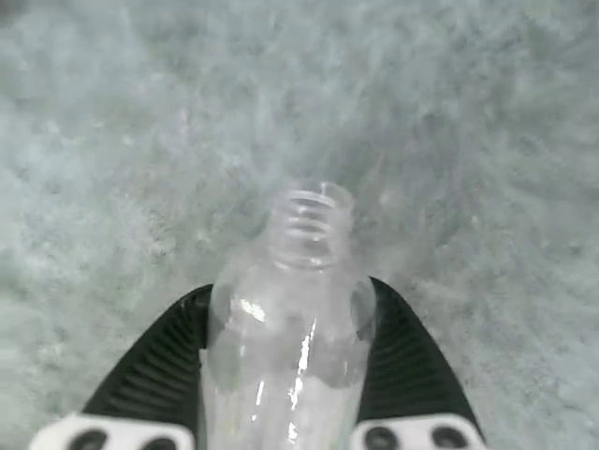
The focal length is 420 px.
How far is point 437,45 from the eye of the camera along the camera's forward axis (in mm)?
111

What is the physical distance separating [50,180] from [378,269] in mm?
109

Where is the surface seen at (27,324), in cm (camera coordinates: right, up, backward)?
(-10.5, -3.7, -15.9)

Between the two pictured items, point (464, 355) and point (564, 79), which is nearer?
point (564, 79)

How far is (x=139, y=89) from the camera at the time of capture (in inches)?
4.72

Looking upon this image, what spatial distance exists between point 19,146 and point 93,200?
0.026 m

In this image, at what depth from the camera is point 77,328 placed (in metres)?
0.158

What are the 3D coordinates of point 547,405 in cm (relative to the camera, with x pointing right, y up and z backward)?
(9.2, -6.9, -16.3)

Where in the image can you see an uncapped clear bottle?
(292, 348)

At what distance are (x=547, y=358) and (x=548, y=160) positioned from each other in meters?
0.076

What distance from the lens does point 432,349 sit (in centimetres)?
10.1

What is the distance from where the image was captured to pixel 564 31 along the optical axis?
10.7 cm

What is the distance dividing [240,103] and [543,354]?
0.446 ft

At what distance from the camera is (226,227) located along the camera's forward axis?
0.137 meters

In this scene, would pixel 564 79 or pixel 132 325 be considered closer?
pixel 564 79

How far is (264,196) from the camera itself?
0.431ft

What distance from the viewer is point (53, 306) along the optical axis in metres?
0.155
